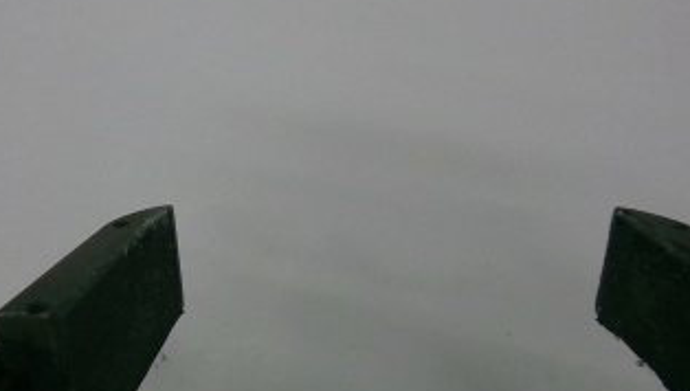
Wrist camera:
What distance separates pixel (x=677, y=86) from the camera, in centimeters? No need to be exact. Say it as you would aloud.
twenty centimetres

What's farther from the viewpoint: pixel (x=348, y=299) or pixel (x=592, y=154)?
pixel (x=592, y=154)

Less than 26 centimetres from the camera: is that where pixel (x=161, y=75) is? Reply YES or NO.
YES

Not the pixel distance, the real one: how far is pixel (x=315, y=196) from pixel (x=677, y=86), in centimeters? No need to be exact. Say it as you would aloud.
sixteen centimetres

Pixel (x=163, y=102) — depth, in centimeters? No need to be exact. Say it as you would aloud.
seventeen centimetres

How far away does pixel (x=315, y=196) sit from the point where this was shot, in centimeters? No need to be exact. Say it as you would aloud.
fifteen centimetres

